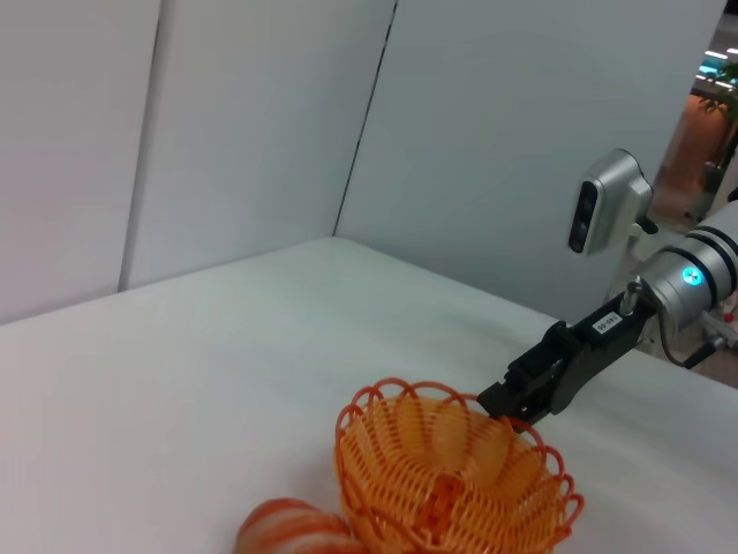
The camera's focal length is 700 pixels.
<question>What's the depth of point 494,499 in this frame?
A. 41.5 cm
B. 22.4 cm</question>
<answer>A</answer>
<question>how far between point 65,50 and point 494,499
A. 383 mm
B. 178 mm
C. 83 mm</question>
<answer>A</answer>
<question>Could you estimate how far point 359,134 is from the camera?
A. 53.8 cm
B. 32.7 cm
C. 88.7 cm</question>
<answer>C</answer>
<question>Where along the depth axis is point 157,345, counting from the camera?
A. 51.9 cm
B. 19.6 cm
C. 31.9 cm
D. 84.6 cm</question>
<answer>A</answer>
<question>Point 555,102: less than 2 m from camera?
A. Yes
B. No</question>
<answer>A</answer>
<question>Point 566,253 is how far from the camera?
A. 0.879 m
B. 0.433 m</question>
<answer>A</answer>
